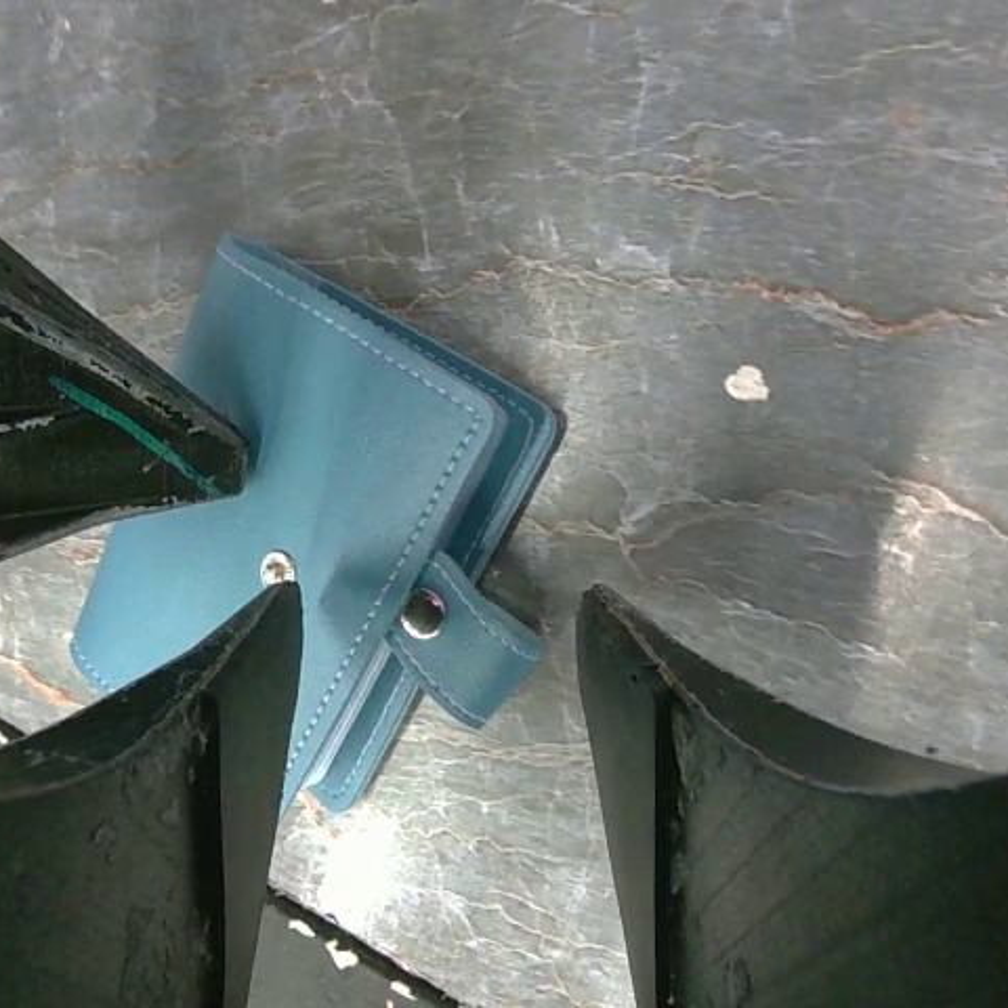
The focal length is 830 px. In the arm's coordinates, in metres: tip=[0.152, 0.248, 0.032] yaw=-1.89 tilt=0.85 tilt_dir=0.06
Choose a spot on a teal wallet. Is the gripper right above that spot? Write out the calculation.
Teal wallet: pixel (402, 456)
Where the gripper would land: (443, 600)
Offset right in the image ≈ -0.007 m
Offset up in the image ≈ 0.027 m
Image right, in the arm's axes = (cos(yaw), sin(yaw)) = (cos(-1.89), sin(-1.89)) = (-0.314, -0.949)
Image up, in the arm's axes = (-sin(yaw), cos(yaw)) = (0.949, -0.314)
Move = offset right × image right + offset up × image up = -0.007 × (-0.314, -0.949) + 0.027 × (0.949, -0.314) = (0.028, -0.002) m
Target = tip + move = (0.152, 0.248) + (0.028, -0.002) = (0.180, 0.246) m
Distance to move = √(0.028² + (-0.002)²) = 0.028 m
Lined up (within 0.02 m)? 0.028 ≥ 0.02, so no
